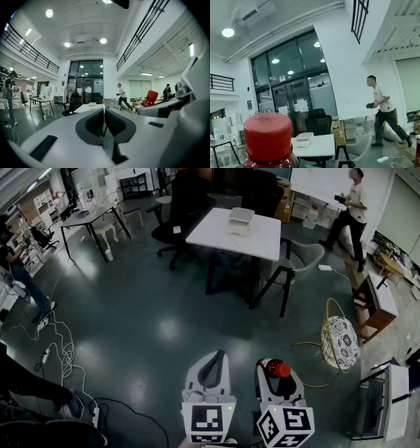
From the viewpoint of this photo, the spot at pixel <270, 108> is 4.42 m away.
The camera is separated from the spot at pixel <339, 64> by 4.18 m.
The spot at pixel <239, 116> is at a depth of 4.32 m.
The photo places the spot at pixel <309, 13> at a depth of 4.20 m.
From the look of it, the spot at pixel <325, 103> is 4.26 m from the camera.
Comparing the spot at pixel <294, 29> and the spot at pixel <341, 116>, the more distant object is the spot at pixel <294, 29>.
